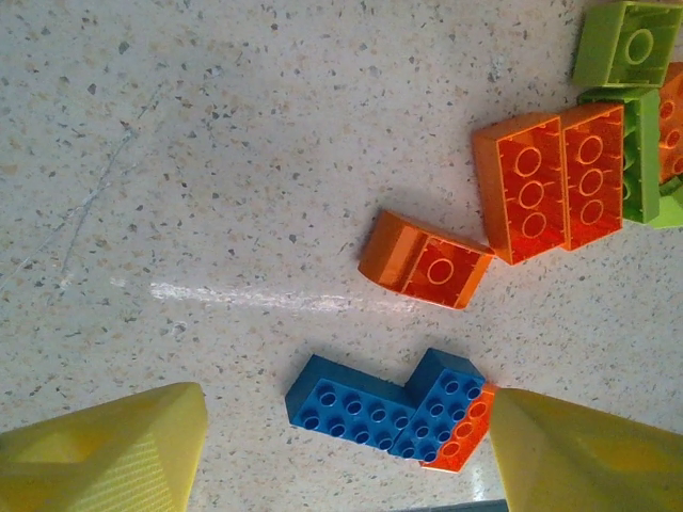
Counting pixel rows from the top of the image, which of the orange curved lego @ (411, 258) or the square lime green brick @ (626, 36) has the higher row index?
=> the orange curved lego
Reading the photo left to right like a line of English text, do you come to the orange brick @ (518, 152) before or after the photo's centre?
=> after
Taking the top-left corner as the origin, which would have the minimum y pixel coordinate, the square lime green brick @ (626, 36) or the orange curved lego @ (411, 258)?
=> the square lime green brick
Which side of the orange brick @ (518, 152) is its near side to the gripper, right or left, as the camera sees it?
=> left
